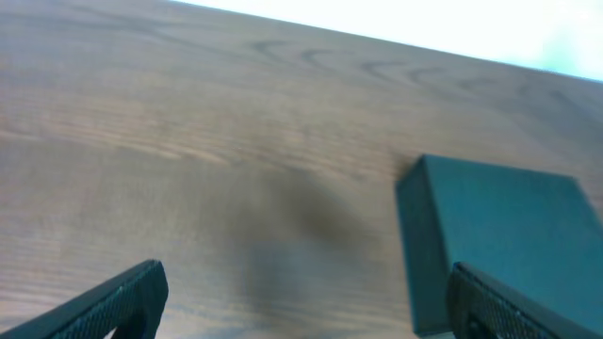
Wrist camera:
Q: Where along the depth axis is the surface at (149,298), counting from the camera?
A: Around 0.088 meters.
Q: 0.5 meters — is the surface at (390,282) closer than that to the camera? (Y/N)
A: Y.
